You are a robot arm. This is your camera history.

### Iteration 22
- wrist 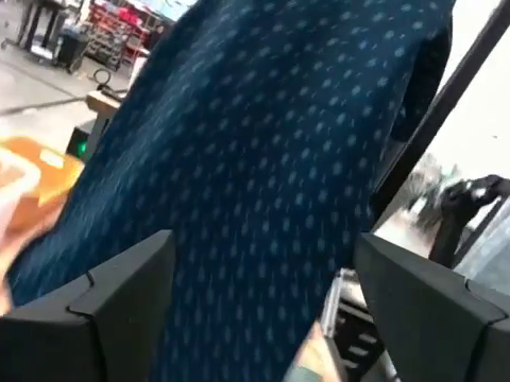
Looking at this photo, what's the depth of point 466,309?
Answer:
around 6.4 cm

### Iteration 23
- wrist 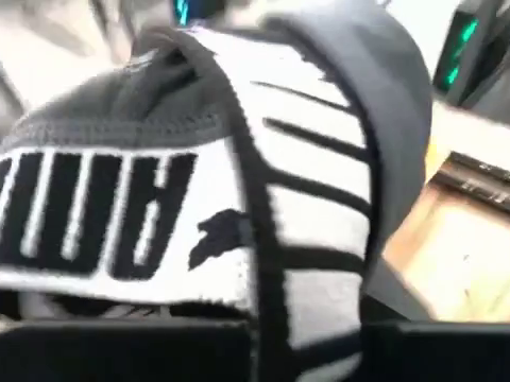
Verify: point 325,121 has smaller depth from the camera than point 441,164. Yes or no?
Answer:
yes
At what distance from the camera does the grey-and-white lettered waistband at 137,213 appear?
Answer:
around 6.9 cm

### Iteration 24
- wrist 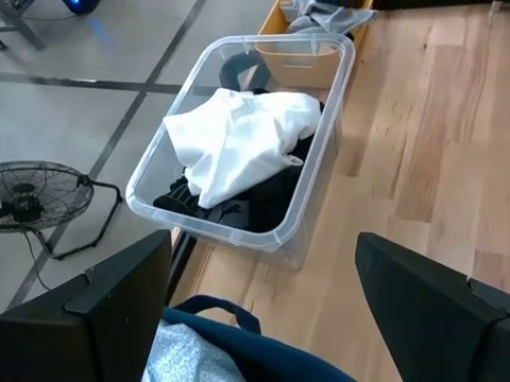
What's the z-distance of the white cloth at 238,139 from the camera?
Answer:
around 34.8 cm
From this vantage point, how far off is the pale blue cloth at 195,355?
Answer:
around 27.6 cm
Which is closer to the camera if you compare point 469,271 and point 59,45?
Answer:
point 469,271
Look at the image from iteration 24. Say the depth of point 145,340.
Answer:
around 8.3 cm

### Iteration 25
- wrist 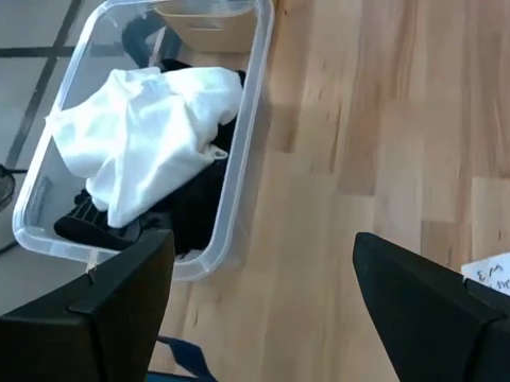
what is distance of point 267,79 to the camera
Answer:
around 44.7 cm

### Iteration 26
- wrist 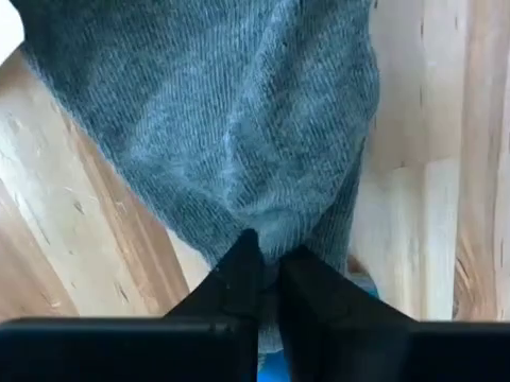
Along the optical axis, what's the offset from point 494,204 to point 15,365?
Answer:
around -5.6 cm
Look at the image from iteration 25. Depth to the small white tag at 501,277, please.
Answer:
around 31.0 cm
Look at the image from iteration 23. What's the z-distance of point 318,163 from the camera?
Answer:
around 7.0 cm

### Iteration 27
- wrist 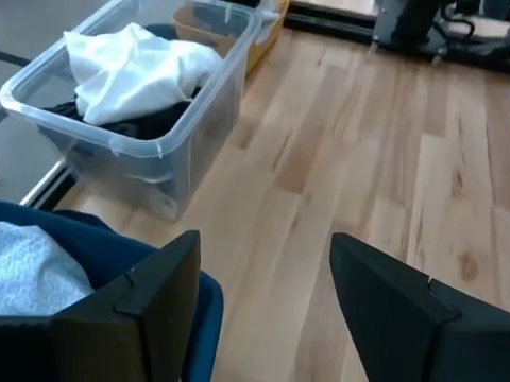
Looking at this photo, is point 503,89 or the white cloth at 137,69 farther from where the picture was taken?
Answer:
point 503,89
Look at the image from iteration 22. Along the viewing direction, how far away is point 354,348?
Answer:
around 92.8 cm
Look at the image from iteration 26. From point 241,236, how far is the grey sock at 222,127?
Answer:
around 3.1 cm
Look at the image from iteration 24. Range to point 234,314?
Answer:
around 32.5 cm
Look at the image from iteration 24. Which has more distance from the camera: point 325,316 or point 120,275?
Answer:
point 325,316
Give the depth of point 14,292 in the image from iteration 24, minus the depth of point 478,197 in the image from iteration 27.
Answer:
115.3 cm
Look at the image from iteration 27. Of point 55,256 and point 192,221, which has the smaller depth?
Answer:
point 55,256
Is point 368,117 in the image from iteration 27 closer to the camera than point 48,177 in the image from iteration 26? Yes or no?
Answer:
no
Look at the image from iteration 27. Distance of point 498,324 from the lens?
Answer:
around 5.9 cm
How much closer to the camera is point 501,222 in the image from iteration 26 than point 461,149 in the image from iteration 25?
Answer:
27.5 cm
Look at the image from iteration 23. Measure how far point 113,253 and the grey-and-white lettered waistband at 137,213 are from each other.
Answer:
around 0.9 cm
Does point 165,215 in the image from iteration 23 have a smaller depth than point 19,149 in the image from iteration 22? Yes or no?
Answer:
yes
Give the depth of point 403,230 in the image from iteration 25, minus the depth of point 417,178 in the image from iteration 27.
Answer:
-11.5 cm
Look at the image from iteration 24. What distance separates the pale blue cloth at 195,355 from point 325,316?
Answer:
around 16.6 cm
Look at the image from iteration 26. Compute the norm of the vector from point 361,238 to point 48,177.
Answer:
around 8.4 cm
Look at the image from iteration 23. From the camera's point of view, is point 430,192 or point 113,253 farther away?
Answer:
point 430,192
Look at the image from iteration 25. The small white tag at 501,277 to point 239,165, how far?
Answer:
around 25.3 cm
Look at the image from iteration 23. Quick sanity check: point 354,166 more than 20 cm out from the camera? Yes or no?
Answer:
no
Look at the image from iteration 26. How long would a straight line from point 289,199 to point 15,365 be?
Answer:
around 6.6 cm
